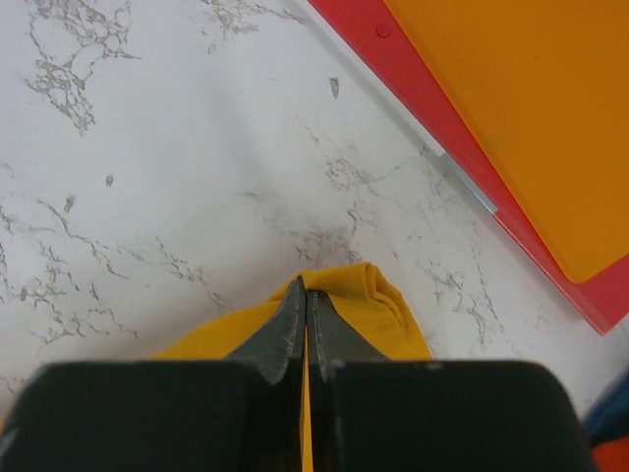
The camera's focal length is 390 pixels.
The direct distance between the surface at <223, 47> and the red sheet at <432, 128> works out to 13.1 cm.
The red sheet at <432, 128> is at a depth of 20.7 cm.
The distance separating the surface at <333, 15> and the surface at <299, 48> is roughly 2.7 cm.
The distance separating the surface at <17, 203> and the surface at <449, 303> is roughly 25.6 cm.
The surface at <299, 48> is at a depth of 22.7 cm.
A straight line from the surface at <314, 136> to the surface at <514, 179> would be 11.2 cm long.
